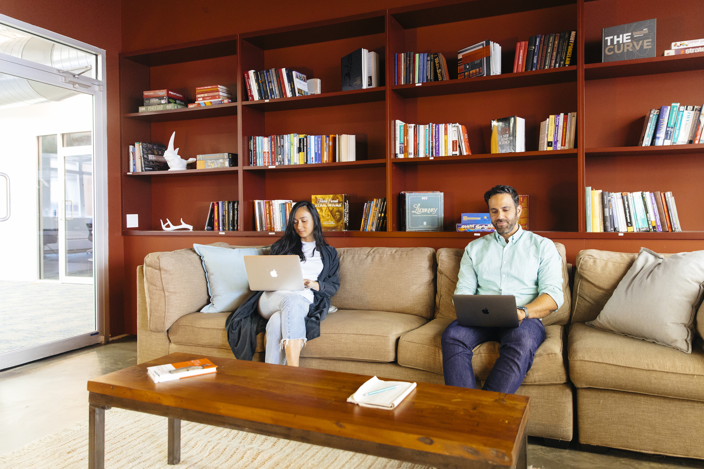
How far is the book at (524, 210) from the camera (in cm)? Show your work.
Edges: (523, 194), (524, 230)
Real span: about 22.1 cm
Span in pixels = sqrt((524 - 523)^2 + (230 - 194)^2) = 36 px
Focal length: about 480 px
Depth = focal length * real span / span in pixels = 480 * 22.1 / 36 = 294.7 cm
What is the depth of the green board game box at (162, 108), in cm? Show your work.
Edges: (138, 111), (186, 106)
Real span: about 38.2 cm
Span in pixels = sqrt((186 - 138)^2 + (111 - 106)^2) = 48 px
Depth = focal length * real span / span in pixels = 480 * 38.2 / 48 = 382.0 cm
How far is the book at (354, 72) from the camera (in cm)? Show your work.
Edges: (358, 48), (358, 89)
Real span: about 27.6 cm
Span in pixels = 89 - 48 = 41 px
Depth = focal length * real span / span in pixels = 480 * 27.6 / 41 = 323.1 cm
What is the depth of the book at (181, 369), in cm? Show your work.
Edges: (149, 375), (214, 363)
Real span: about 23.0 cm
Span in pixels = sqrt((214 - 149)^2 + (375 - 363)^2) = 66 px
Depth = focal length * real span / span in pixels = 480 * 23.0 / 66 = 167.3 cm
